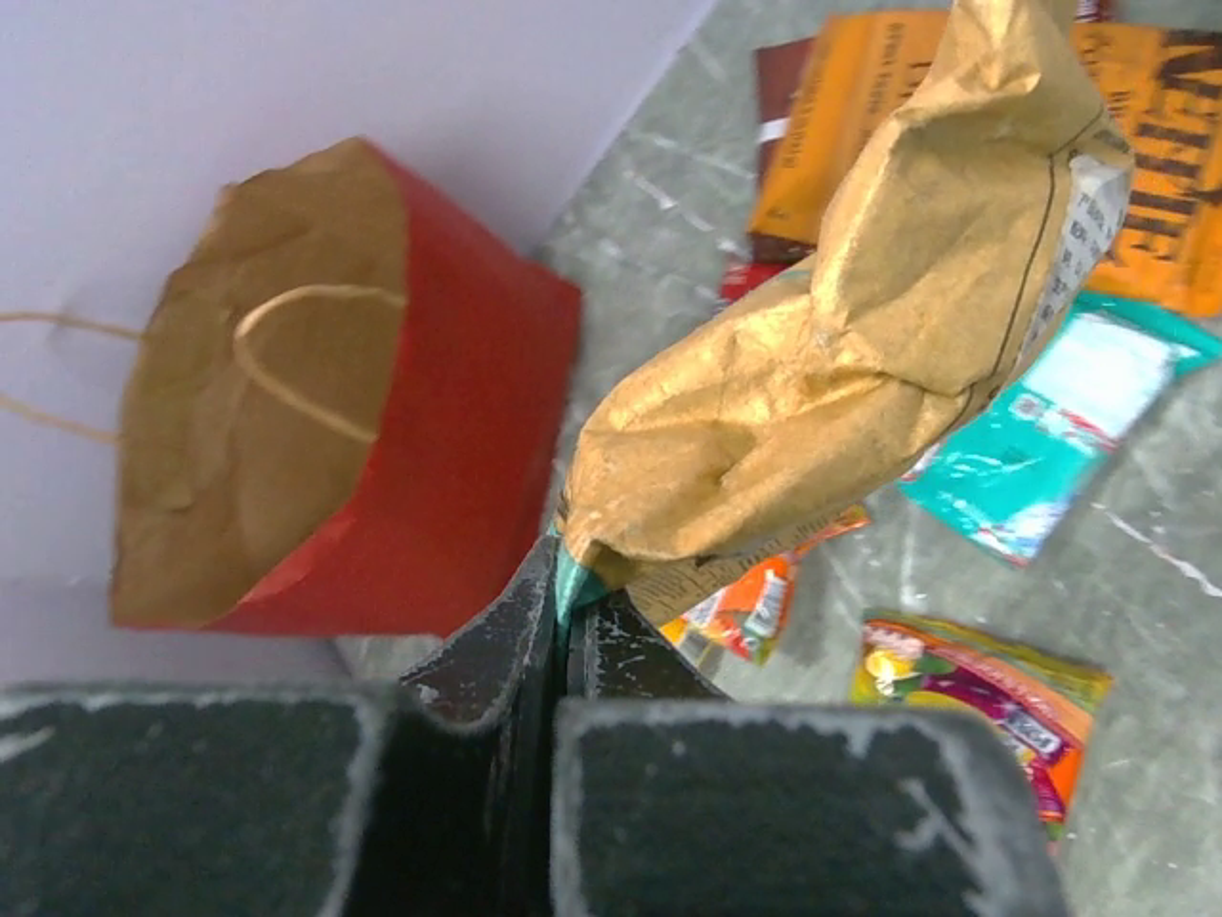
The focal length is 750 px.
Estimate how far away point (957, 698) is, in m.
0.417
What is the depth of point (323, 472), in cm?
53.9
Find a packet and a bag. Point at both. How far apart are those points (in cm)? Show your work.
Packet: pixel (1007, 476), depth ≈ 42.7 cm
Bag: pixel (337, 434), depth ≈ 54.3 cm
Gap across the image ≈ 42.8 cm
Depth gap = 54.3 - 42.7 = 11.6 cm
Straight-line distance = √(gap across the image² + depth gap²) = √(42.8² + 11.6²) = 44.3 cm
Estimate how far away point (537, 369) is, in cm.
56.0
